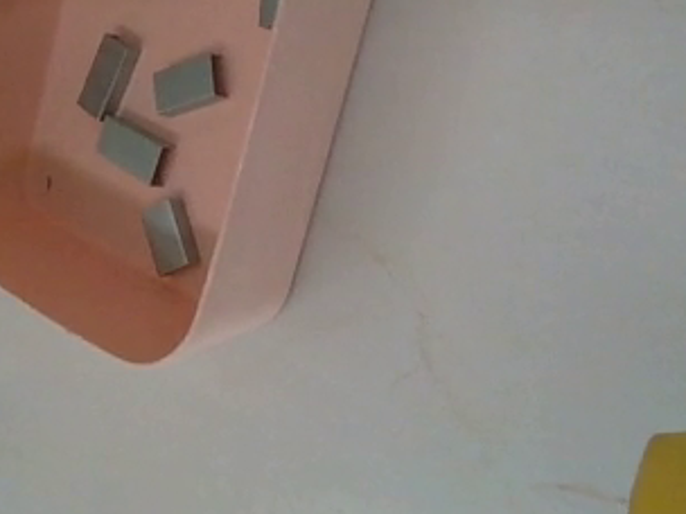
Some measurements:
I'm trying to tell which is farther from the camera, the spot at 416,510 or the spot at 177,138. spot at 177,138
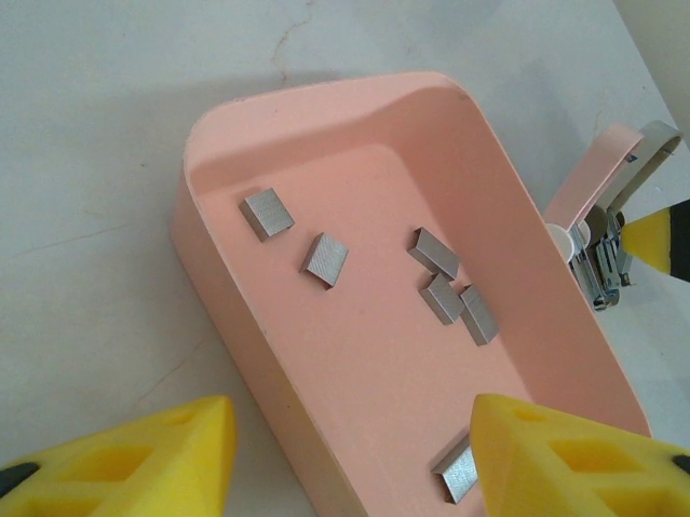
I'm trying to tell which is farther from the camera, the spot at 571,50 or the spot at 406,75. spot at 571,50
